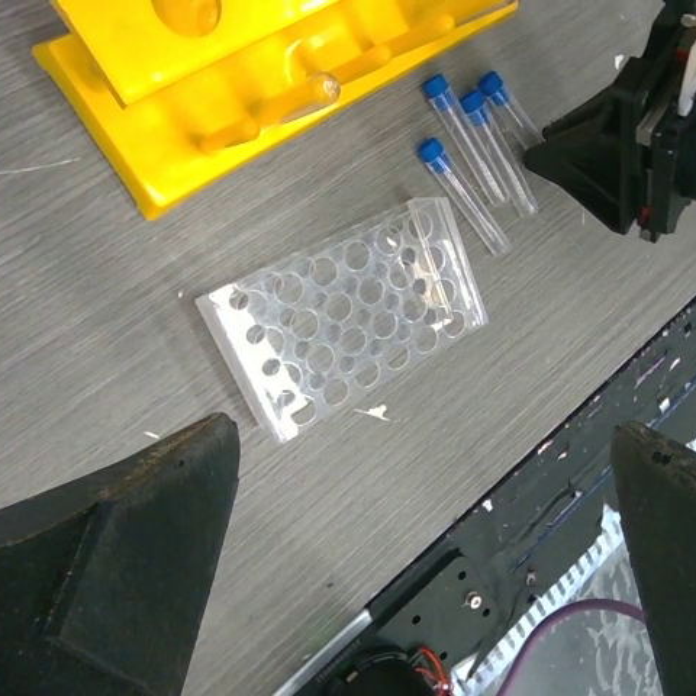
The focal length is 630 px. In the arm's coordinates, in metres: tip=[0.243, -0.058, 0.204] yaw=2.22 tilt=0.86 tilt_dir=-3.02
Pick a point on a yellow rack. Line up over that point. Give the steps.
Yellow rack: at (200, 115)
Where the gripper would land: (242, 337)
Error right in the image ≈ -0.014 m
Error up in the image ≈ 0.101 m
Image right, in the arm's axes = (cos(yaw), sin(yaw)) = (cos(2.22), sin(2.22)) = (-0.605, 0.797)
Image up, in the arm's axes = (-sin(yaw), cos(yaw)) = (-0.797, -0.605)
Move = error right × image right + error up × image up = -0.014 × (-0.605, 0.797) + 0.101 × (-0.797, -0.605) = (-0.072, -0.072) m
New position = tip + move = (0.243, -0.058) + (-0.072, -0.072) = (0.171, -0.130) m
Length of the move = √((-0.072)² + (-0.072)²) = 0.102 m
Lined up before the move (within 0.02 m)? 0.102 ≥ 0.02, so no
